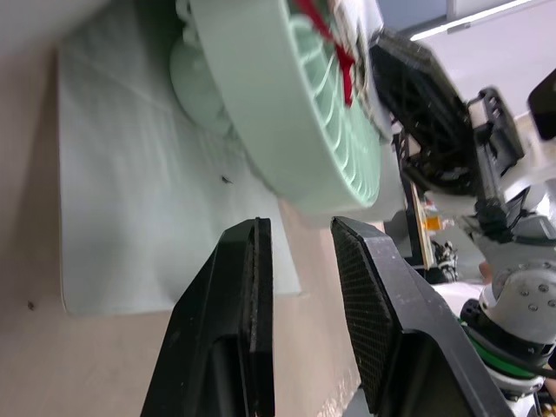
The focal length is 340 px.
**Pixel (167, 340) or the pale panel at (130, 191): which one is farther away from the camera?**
the pale panel at (130, 191)

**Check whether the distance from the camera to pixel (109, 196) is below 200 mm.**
yep

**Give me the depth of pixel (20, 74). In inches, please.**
roughly 3.6 in

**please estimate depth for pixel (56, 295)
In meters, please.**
roughly 0.089 m

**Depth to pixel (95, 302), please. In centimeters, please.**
roughly 9.7 cm

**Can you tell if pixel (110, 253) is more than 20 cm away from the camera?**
nope

